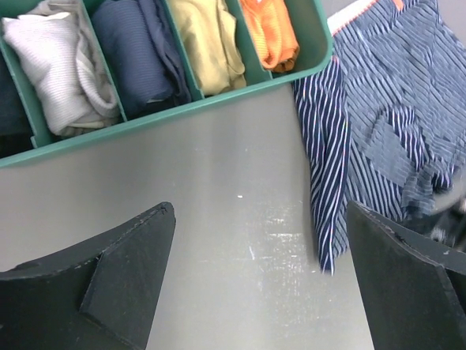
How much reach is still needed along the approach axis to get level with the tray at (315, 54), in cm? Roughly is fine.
18
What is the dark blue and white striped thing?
It is a piece of striped fabric that looks like a garment.
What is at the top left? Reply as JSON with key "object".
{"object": "green divided box holding folded cloth items"}
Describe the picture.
Two black gripper fingers reach over a pale grey surface with a green compartmented box of folded cloth items and a striped piece of fabric lying to the right.
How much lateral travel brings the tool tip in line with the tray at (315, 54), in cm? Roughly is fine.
right by 5
